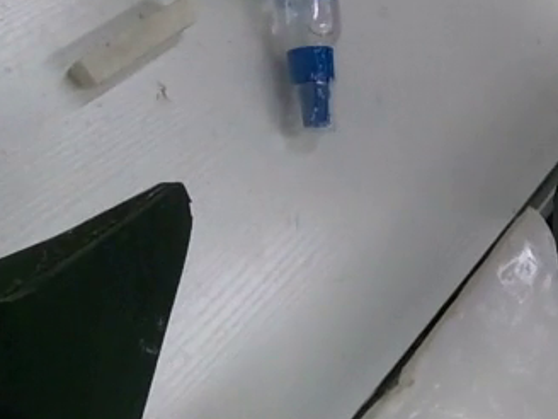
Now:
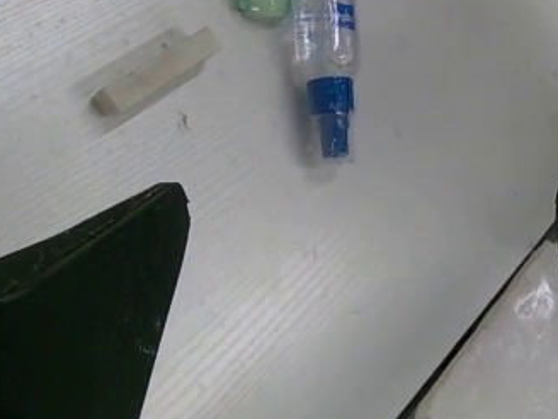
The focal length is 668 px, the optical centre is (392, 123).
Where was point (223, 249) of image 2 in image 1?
[205, 219]
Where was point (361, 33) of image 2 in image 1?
[341, 1]
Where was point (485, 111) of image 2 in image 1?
[468, 79]
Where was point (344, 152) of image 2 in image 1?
[325, 121]
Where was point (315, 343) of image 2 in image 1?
[299, 310]
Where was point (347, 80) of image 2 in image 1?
[327, 50]
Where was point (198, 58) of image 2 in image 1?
[175, 29]
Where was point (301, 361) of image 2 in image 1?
[286, 329]
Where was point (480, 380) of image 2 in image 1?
[463, 344]
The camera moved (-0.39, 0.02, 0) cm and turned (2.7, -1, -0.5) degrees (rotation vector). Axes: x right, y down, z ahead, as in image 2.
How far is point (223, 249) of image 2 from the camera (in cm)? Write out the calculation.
In image 1: (205, 219)
Lens distortion: small
With the camera's turn undone = (205, 219) rotated by (-2.7, 1, 0.5) degrees = (215, 249)
Disparity in x = 215 - 223 = -8 px, too small to triangulate
Depth: about 30.0 cm
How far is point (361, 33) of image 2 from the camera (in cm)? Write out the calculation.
In image 1: (341, 1)
Lens distortion: small
With the camera's turn undone = (341, 1) rotated by (-2.7, 1, 0.5) degrees = (354, 33)
Disparity in x = 354 - 361 = -7 px, too small to triangulate
Depth: about 36.9 cm
